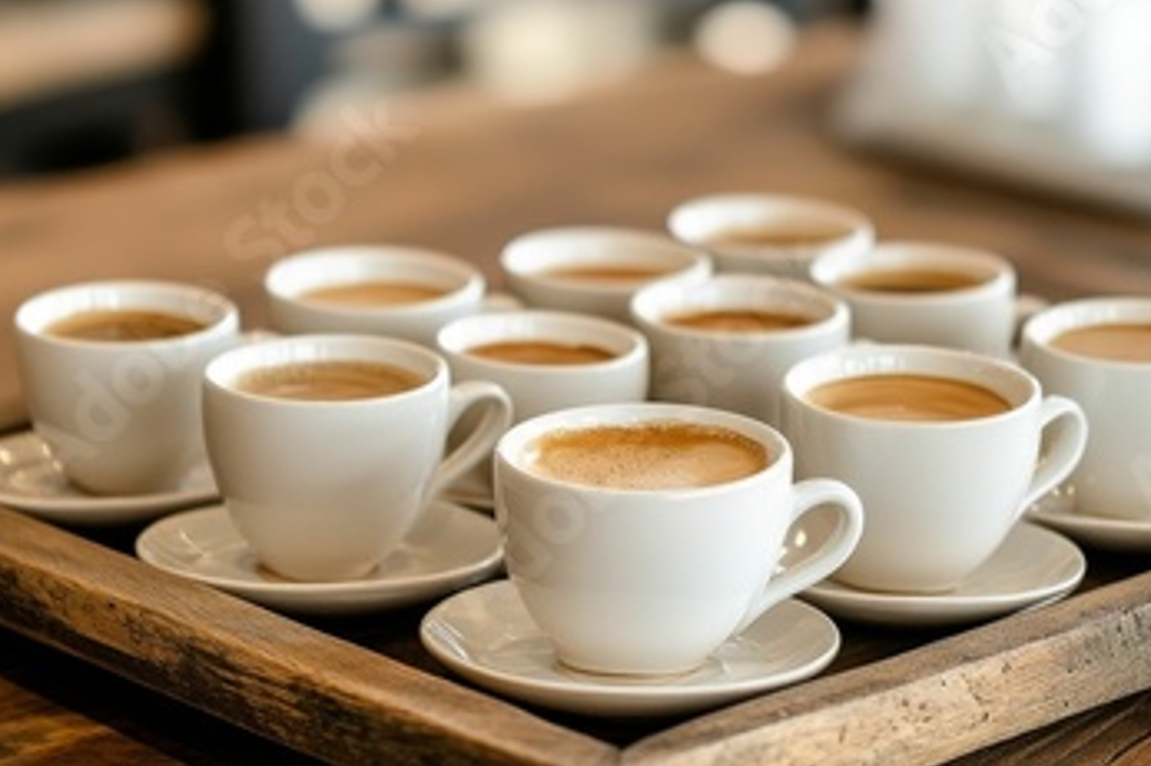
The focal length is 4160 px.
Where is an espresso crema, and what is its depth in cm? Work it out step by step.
Position in the image: (648, 455)
Edges: (529, 455), (764, 455)
Span in pixels = 764 - 529 = 235 px
True span ≈ 7.1 cm
Depth = focal length × true span / span in pixels = 4160 × 7.1 / 235 = 125.7 cm
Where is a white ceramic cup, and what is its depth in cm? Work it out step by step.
Position in the image: (658, 545)
Edges: (505, 552), (857, 535)
Span in pixels = √((857 - 505)² + (552 - 535)²) = 352 px
True span ≈ 10.2 cm
Depth = focal length × true span / span in pixels = 4160 × 10.2 / 352 = 120.5 cm
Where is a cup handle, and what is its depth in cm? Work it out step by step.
Position in the image: (824, 548)
Edges: (751, 621), (847, 485)
Span in pixels = √((847 - 751)² + (621 - 485)²) = 166 px
True span ≈ 5.0 cm
Depth = focal length × true span / span in pixels = 4160 × 5.0 / 166 = 125.3 cm
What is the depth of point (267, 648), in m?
1.209
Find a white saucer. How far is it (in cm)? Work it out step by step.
Position in the image: (545, 681)
Edges: (429, 651), (824, 664)
Span in pixels = √((824 - 429)² + (664 - 651)²) = 395 px
True span ≈ 11.8 cm
Depth = focal length × true span / span in pixels = 4160 × 11.8 / 395 = 124.3 cm
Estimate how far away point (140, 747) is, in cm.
124.8
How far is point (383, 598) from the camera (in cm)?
128.2
